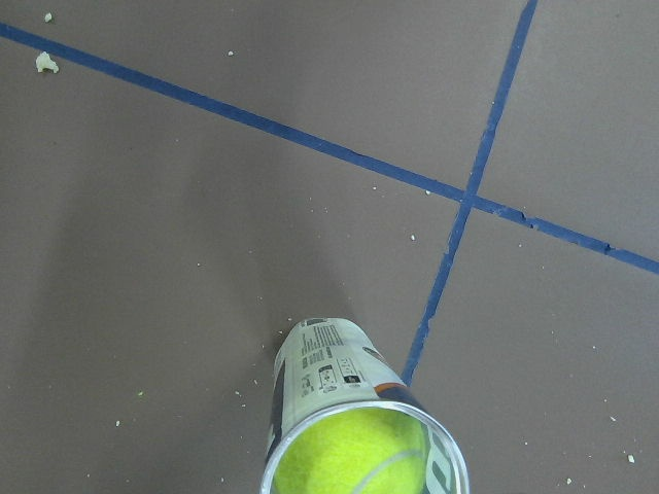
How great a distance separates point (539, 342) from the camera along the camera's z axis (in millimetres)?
395

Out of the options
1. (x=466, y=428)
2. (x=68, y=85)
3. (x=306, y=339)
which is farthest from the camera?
(x=466, y=428)

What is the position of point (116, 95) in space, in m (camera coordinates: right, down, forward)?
(-0.162, -0.117, 0.363)

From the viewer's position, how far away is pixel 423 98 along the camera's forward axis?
14.98 inches

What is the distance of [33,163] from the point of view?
361mm

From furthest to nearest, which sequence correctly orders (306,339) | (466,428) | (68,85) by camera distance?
(466,428) > (68,85) > (306,339)

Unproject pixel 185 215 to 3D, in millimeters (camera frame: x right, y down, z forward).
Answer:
(-111, -26, 370)

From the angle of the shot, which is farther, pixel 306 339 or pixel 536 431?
pixel 536 431

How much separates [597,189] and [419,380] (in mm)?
215

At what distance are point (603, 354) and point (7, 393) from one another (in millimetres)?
479

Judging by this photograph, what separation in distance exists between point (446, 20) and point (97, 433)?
42.6 centimetres

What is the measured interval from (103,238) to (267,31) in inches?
8.00

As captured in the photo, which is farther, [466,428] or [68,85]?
[466,428]

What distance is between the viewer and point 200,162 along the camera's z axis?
369mm

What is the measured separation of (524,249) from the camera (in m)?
0.391

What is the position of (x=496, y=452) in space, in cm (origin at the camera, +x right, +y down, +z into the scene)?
(13.9, 16.9, 39.6)

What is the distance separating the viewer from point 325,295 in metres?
0.380

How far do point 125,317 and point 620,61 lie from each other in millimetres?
449

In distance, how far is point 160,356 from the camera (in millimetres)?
373

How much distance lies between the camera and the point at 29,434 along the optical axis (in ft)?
1.205

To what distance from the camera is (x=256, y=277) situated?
0.376 metres

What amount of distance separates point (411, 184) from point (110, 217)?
9.26 inches

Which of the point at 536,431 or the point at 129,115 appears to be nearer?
the point at 129,115
